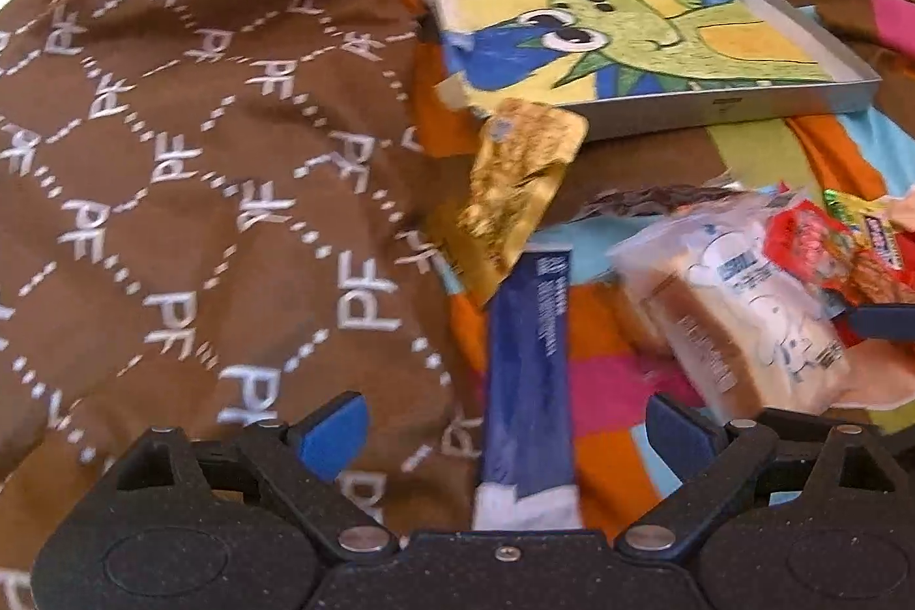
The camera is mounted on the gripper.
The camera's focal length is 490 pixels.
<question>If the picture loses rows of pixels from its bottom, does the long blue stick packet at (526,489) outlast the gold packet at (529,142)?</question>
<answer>no</answer>
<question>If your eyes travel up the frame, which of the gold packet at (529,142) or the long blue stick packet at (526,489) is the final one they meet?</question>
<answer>the gold packet</answer>
